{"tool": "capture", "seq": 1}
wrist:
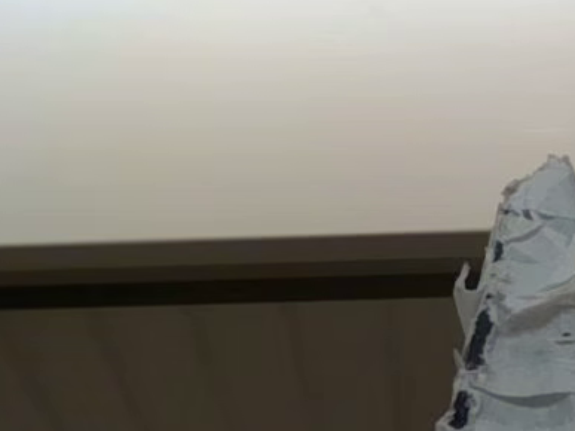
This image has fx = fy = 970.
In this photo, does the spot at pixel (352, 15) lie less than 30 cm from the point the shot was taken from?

no

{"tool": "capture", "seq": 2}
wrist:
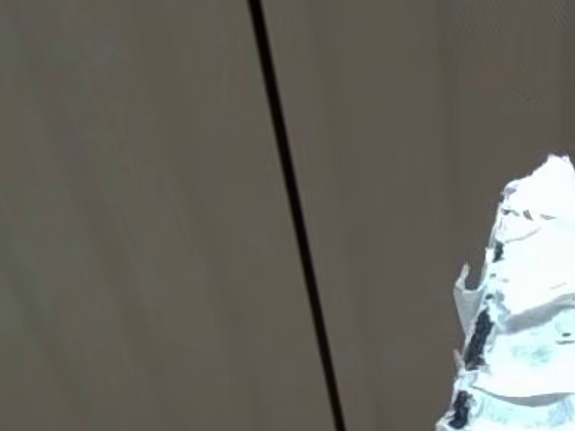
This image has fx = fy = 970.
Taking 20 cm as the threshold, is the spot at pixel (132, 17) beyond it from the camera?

yes

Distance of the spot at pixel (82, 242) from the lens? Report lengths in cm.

It's about 42.6 cm away.

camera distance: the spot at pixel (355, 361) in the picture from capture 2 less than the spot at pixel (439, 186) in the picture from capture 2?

no

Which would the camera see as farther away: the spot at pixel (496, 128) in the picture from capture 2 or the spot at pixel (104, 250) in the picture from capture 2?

The spot at pixel (104, 250) in the picture from capture 2.

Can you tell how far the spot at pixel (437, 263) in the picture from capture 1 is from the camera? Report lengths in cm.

42.9 cm from the camera.

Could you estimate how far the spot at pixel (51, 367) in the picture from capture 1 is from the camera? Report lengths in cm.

Around 49.8 cm.

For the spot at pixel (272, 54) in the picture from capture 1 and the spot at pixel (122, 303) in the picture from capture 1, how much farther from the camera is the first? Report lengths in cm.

Around 8.5 cm deeper.

